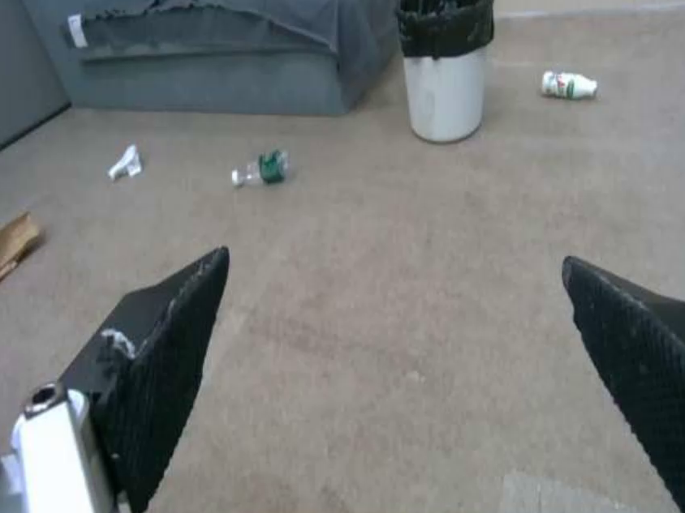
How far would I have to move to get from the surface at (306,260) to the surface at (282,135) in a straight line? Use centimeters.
53.1 cm
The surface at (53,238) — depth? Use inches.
45.6 in
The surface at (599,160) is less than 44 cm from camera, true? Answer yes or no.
no
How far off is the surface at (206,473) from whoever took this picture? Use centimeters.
60.2 cm
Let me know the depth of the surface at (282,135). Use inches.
51.2 in
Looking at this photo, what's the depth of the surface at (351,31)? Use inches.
45.2 in
